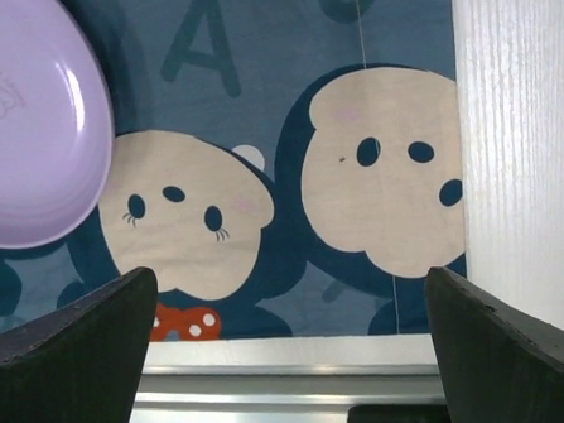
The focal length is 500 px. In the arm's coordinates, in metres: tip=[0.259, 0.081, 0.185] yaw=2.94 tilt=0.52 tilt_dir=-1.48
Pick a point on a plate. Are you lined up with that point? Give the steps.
Plate: pixel (5, 125)
Where the gripper would land: (337, 136)
Offset right in the image ≈ -0.226 m
Offset up in the image ≈ -0.002 m
Image right, in the arm's axes = (cos(yaw), sin(yaw)) = (cos(2.94), sin(2.94)) = (-0.980, 0.200)
Image up, in the arm's axes = (-sin(yaw), cos(yaw)) = (-0.200, -0.980)
Move = offset right × image right + offset up × image up = -0.226 × (-0.980, 0.200) + (-0.002) × (-0.200, -0.980) = (0.222, -0.043) m
Target = tip + move = (0.259, 0.081) + (0.222, -0.043) = (0.481, 0.038) m
Length of the move = √(0.222² + (-0.043)²) = 0.226 m
Lined up (within 0.02 m)? 0.226 ≥ 0.02, so no
